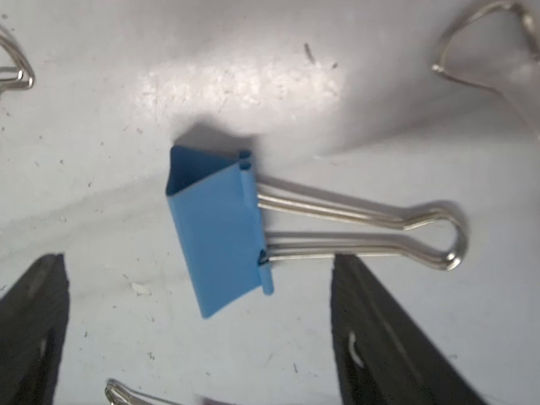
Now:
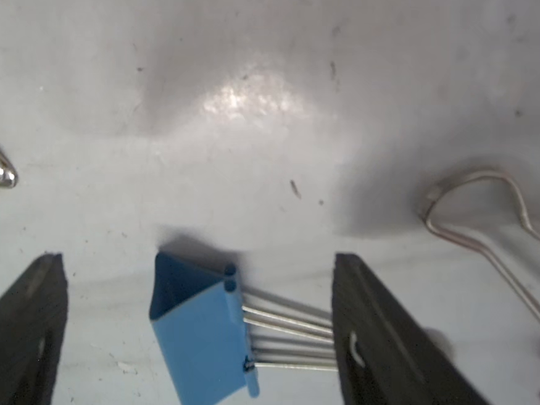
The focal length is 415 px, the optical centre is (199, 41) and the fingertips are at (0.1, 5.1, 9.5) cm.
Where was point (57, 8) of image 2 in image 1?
out of view
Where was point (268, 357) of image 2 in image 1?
[283, 251]
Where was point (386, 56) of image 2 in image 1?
out of view
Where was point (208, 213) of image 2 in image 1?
[223, 94]
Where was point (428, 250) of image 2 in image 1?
[441, 107]
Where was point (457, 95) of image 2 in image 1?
out of view
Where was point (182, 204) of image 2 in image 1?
[197, 87]
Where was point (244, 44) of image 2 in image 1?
out of view
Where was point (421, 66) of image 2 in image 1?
out of view
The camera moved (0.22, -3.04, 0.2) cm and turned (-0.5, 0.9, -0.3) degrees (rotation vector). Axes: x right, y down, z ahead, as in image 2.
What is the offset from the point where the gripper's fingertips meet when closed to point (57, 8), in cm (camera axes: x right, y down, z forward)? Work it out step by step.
Match in image 1: out of view, so can't triangulate
Depth ≈ 9.5 cm
Right of the camera = (x - centre x) · depth / focal length = (57 - 199) · 9.5 / 415 = -3.3 cm
Down from the camera = (y - centre y) · depth / focal length = (8 - 41) · 9.5 / 415 = -0.8 cm
Offset = (right, down, depth) - fingertips = (-3.3, -0.8, 9.5) - (0.1, 5.1, 9.5) = (-3.4, -5.9, 0.0) cm
If I closed now, would that point be between the fingertips? no
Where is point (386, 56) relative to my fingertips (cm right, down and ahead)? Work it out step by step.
Match in image 1: out of view, so can't triangulate
Depth ≈ 7.7 cm
Right of the camera = (x - centre x) · depth / focal length = (386 - 199) · 7.7 / 415 = 3.5 cm
Down from the camera = (y - centre y) · depth / focal length = (56 - 41) · 7.7 / 415 = 0.3 cm
Offset = (right, down, depth) - fingertips = (3.5, 0.3, 7.7) - (0.1, 5.1, 9.5) = (3.4, -4.8, -1.8) cm
If I closed now, would that point be between the fingertips? no
